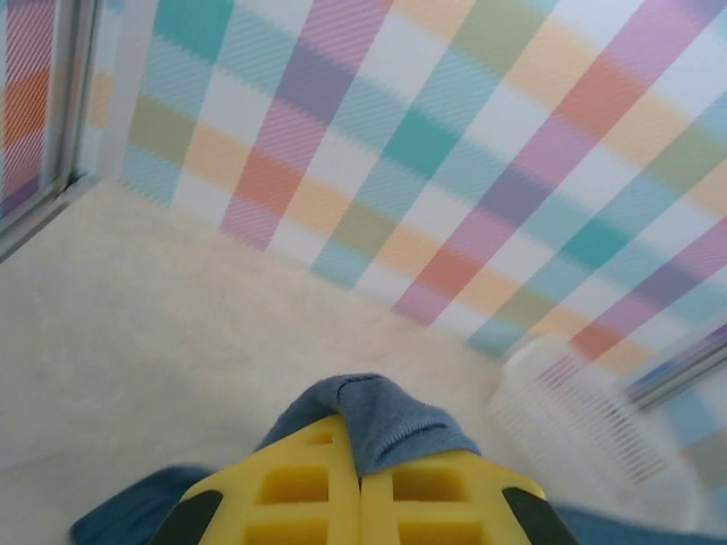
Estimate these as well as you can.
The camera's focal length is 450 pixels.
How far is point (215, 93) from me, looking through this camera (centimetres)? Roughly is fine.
approx. 63 centimetres
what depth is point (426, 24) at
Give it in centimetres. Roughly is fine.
approx. 56 centimetres
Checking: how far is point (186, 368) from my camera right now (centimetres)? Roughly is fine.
approx. 56 centimetres
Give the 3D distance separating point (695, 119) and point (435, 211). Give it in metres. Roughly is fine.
approx. 0.38 metres
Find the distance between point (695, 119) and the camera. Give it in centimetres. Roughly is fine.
approx. 61 centimetres
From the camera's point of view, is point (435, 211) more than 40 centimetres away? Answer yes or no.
yes
